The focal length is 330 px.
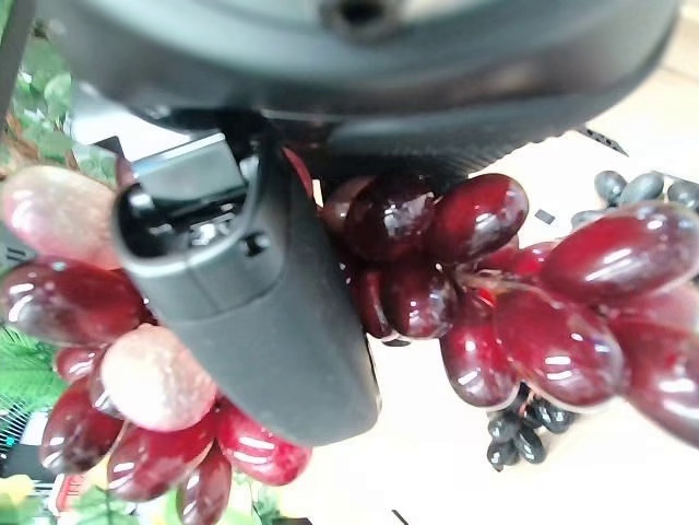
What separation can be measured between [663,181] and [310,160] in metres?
0.250

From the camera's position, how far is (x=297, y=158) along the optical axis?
0.073 m

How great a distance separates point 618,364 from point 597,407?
10 mm

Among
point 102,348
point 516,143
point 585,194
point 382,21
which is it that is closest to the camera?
point 382,21

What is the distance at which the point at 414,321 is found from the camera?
8.2 centimetres

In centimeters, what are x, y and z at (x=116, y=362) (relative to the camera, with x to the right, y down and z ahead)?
(-5.6, 2.2, 7.9)

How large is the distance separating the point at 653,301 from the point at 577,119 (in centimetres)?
4.6

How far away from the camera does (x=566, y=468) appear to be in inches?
9.14

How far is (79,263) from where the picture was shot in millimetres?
83

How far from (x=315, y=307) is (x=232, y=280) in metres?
0.017

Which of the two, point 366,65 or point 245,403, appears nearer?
point 366,65

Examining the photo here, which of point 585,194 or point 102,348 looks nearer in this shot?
point 102,348

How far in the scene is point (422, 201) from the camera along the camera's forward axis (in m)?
0.075

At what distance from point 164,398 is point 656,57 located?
112 millimetres

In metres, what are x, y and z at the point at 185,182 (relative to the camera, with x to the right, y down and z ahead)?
(-0.027, -0.014, 0.053)

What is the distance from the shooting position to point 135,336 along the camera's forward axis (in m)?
0.081

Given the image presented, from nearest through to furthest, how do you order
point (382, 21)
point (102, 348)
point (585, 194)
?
1. point (382, 21)
2. point (102, 348)
3. point (585, 194)

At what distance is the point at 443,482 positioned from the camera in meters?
0.284

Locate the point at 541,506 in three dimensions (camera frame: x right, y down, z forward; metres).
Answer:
(0.145, 0.178, 0.244)

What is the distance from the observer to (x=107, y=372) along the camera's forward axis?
0.079 m

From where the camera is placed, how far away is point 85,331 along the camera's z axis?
8.2 centimetres

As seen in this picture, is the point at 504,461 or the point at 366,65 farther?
the point at 504,461

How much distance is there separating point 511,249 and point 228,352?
7.3 cm
